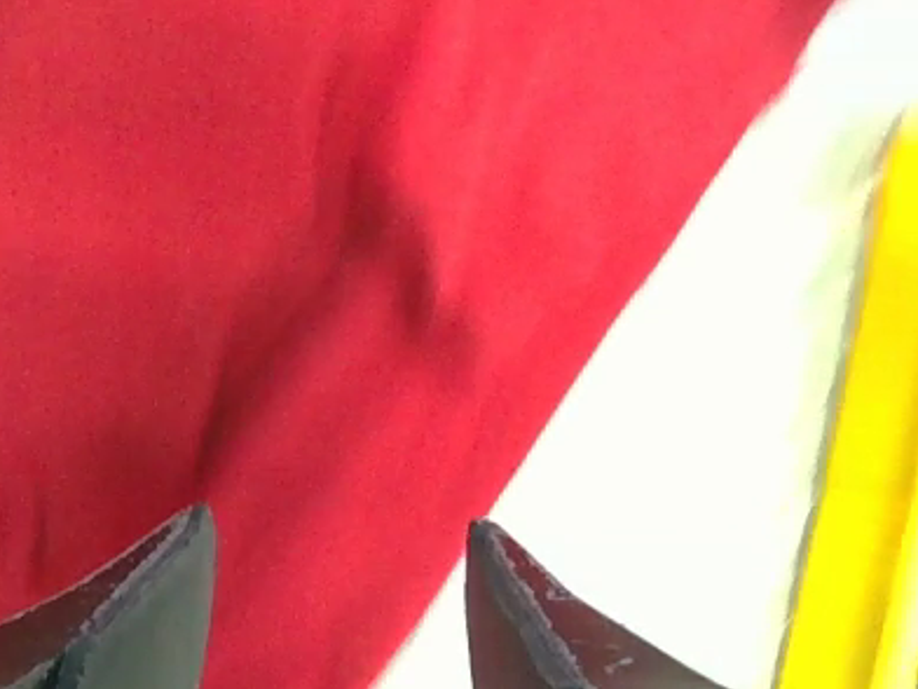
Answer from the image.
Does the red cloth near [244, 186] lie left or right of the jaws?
Left.

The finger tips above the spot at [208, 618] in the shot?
Yes.

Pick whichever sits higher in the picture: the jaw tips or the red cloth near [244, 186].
The red cloth near [244, 186].

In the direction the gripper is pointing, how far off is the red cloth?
109 millimetres.

